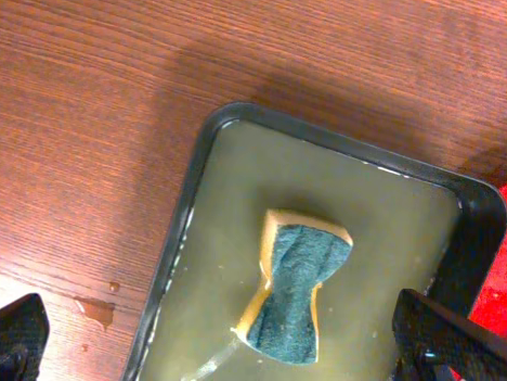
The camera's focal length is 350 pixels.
Q1. how far ahead along the gripper direction is the sponge at 304,243
(Unit: metres) No need to be exact. Format: JSON
A1. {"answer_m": 0.11}

Q2. Estimate the left/right move needed to align the gripper with the sponge at 304,243. (Unit: metres) No need to be exact. Format: JSON Count right as positive.
A2. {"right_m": 0.05}

